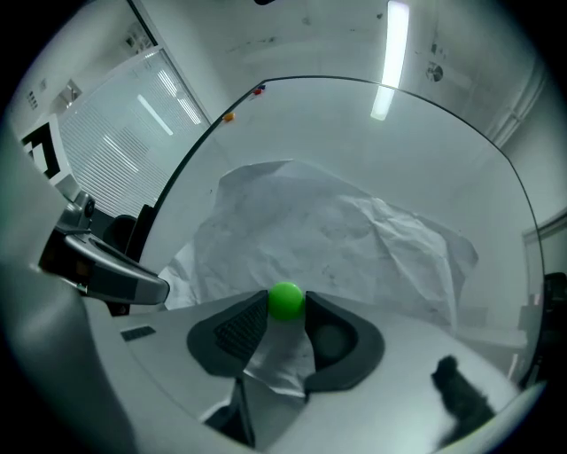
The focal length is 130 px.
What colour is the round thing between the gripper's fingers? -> Bright green
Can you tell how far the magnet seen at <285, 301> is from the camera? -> about 0.105m
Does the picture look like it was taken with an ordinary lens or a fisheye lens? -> A fisheye lens
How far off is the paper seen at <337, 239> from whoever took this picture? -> about 0.113m
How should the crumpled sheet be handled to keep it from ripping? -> Gently, without pulling hard
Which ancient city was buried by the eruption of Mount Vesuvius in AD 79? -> The Roman city of Pompeii was buried by the eruption.
